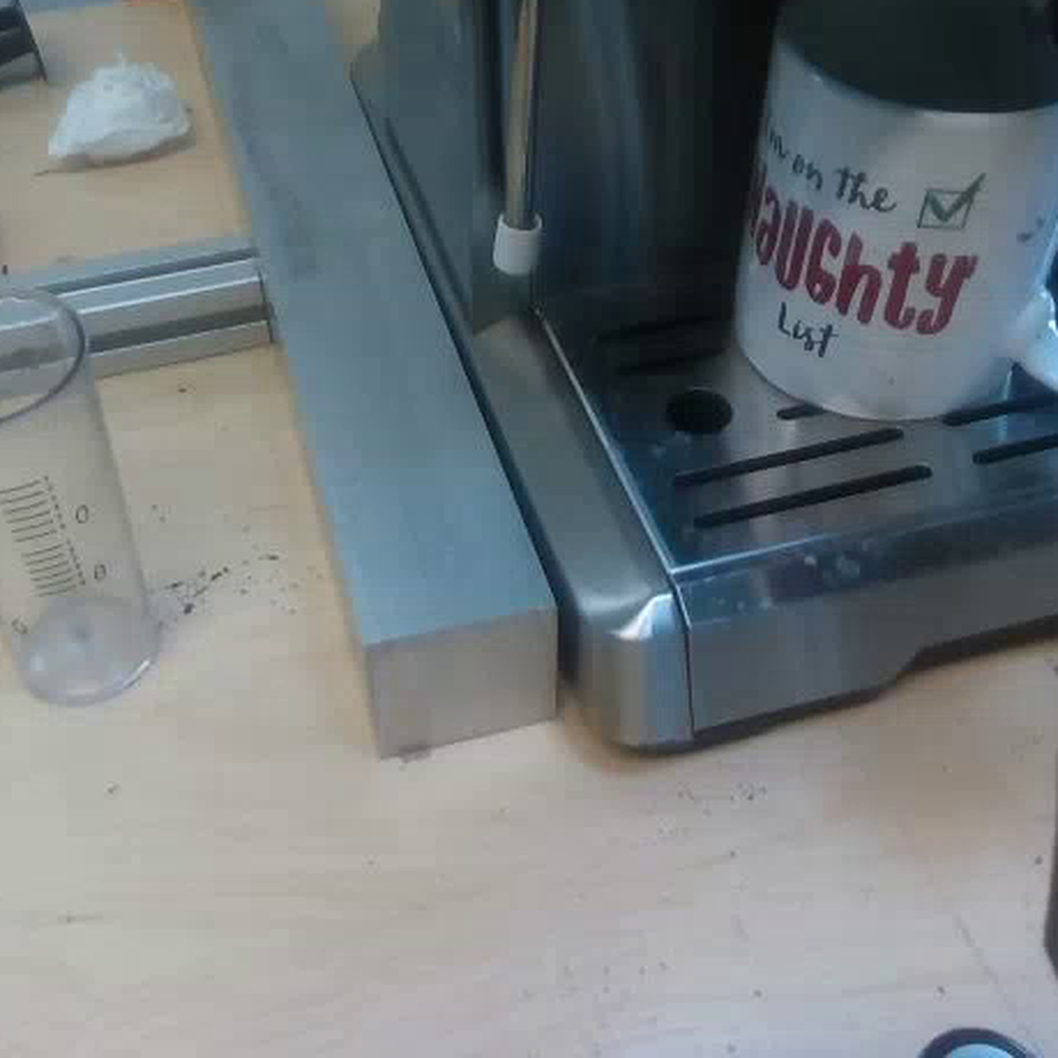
<question>If I put my fingers on the right side of the white mug, from the camera's view, are they between the white mug and the crumpled white tissue?</question>
<answer>No</answer>
<question>Which way would a fan aimed from the crumpled white tissue at the metal bar push the air, left or right as seen by the camera?</question>
<answer>Right</answer>
<question>With two side-by-side cameras at this spot, which would have the bigger pixel offset between views: the white mug or the crumpled white tissue?</question>
<answer>The white mug</answer>
<question>After a horizontal flip of the picture, which one should I tell a viewer is the rightmost, the white mug or the metal bar?</question>
<answer>The metal bar</answer>
